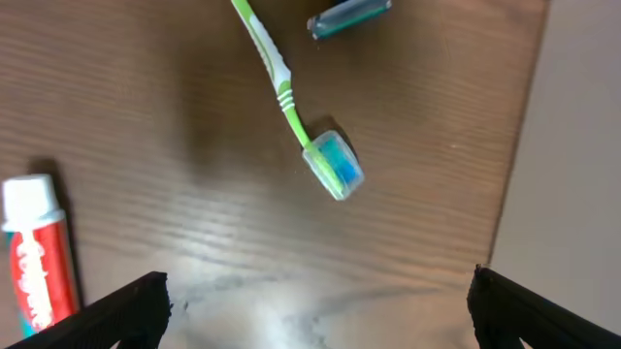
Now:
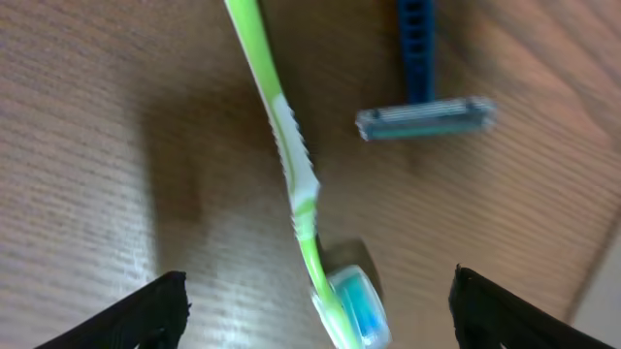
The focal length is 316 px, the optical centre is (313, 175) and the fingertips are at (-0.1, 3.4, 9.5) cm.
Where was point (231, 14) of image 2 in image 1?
out of view
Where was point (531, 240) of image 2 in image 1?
[461, 101]
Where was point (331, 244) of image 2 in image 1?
[311, 121]
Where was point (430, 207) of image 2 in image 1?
[374, 84]
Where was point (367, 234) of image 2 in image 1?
[334, 111]
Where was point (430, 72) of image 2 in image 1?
out of view
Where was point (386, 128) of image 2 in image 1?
[327, 26]
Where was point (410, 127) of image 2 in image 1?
[340, 20]
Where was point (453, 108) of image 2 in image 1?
out of view
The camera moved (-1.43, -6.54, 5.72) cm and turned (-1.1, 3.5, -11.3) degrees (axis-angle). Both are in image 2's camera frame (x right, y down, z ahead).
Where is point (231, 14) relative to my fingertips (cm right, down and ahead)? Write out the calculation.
Match in image 1: out of view, so can't triangulate
Estimated depth ≈ 9.6 cm
Right of the camera = (x − centre x) × depth / focal length = (231 − 313) × 9.6 / 316 = -2.5 cm
Down from the camera = (y − centre y) × depth / focal length = (14 − 175) × 9.6 / 316 = -4.9 cm
Offset = (right, down, depth) − fingertips = (-2.5, -4.9, 9.6) − (-0.1, 3.4, 9.5) = (-2.4, -8.3, 0.1) cm
Between the fingers? no
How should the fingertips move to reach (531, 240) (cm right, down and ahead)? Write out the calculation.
Match in image 1: (461, 101)
Lens distortion: small
Without the rotation = (461, 101) rotated by (1.1, -3.5, 11.3) degrees = (450, 125)
Shift in y = 125 − 240 = -115 px
Pixels from centre = 125 − 175 = -50 px
Depth = (focal length × move down − pixels from centre × move ahead) / shift = (316 × (-6.54) − (-50) × 5.72) / (-115) = (-2066.64 − (-286)) / (-115) = -1780.64 / (-115) = 15.5 cm
Right of the camera ≈ 10.8 cm
Down from the camera ≈ 3.3 cm
Offset = (right, down, depth) − fingertips = (10.8, 3.3, 15.5) − (-0.1, 3.4, 9.5) = (10.9, -0.1, 6.0) cm
Between the fingers? no
